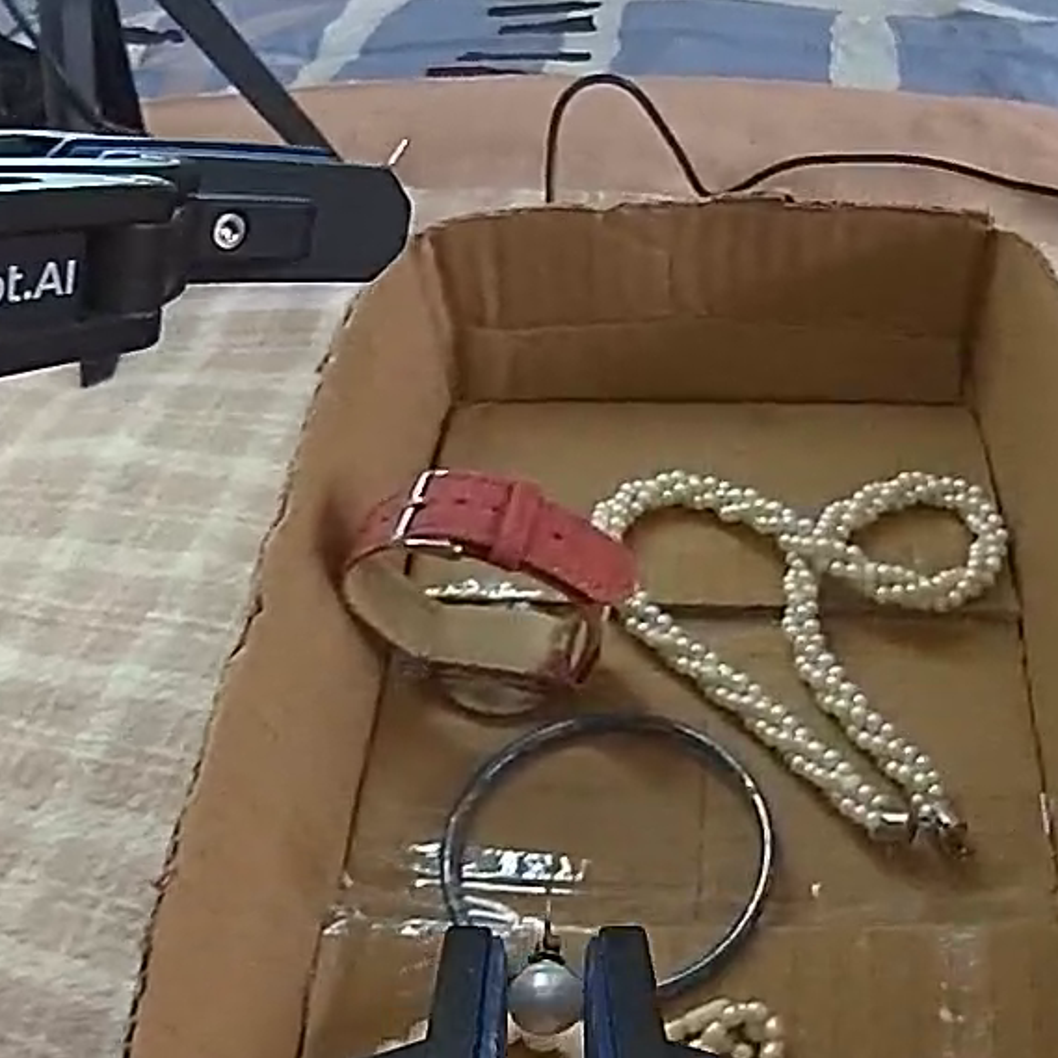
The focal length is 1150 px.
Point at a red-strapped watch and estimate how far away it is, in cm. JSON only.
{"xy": [499, 644], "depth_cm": 25.9}
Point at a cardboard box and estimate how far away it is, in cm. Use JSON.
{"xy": [1057, 978], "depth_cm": 20.2}
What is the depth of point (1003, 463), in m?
0.273
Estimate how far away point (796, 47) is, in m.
0.494
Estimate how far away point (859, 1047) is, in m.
0.201
